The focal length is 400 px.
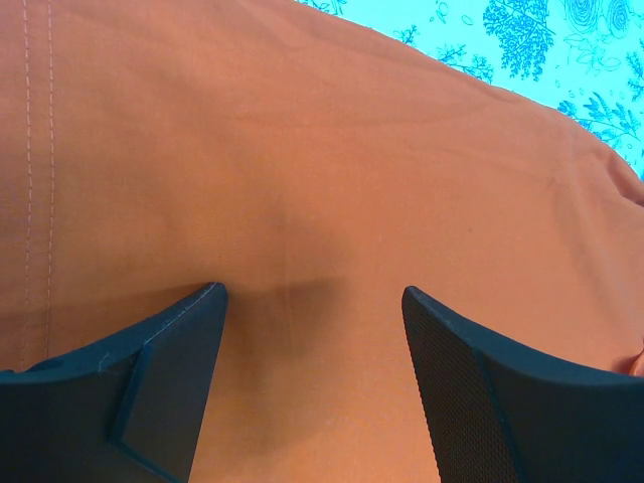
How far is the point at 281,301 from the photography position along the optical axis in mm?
164

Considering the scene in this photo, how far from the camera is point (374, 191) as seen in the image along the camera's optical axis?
18.0cm

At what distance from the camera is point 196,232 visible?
14.6 centimetres

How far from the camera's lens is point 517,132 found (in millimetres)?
221

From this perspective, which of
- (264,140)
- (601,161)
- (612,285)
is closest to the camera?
(264,140)

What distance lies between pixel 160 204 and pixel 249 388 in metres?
0.081

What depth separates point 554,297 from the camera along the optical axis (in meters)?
0.252

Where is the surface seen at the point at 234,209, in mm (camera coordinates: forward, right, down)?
(152, -30, -14)

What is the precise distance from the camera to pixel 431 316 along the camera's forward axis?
111 mm

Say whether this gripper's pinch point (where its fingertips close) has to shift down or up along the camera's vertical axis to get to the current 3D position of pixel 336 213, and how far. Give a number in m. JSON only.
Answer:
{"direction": "up", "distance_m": 0.032}

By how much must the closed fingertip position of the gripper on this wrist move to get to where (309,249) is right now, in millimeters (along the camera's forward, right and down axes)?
(19, -1, -16)

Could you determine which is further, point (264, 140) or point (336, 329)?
point (336, 329)

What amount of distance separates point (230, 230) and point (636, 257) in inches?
12.28

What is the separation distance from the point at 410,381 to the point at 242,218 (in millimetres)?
121

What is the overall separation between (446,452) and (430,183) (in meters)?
0.129

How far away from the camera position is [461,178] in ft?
0.671

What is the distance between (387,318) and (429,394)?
3.09 inches

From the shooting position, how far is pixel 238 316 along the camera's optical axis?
15.7cm

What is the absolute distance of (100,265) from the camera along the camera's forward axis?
132 mm

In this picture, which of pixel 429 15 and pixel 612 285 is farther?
pixel 612 285

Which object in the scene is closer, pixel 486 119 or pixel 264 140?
pixel 264 140

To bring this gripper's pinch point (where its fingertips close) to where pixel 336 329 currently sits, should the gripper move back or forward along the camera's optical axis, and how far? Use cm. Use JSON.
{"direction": "forward", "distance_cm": 2.8}

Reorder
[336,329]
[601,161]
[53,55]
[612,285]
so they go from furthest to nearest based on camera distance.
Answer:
[612,285] → [601,161] → [336,329] → [53,55]

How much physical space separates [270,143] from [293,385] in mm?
102

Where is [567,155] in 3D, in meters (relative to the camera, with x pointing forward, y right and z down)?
(0.244, 0.158, -0.056)

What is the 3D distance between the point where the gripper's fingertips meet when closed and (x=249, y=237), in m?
0.032

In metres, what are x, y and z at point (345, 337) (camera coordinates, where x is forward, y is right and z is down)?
(0.181, 0.014, 0.042)
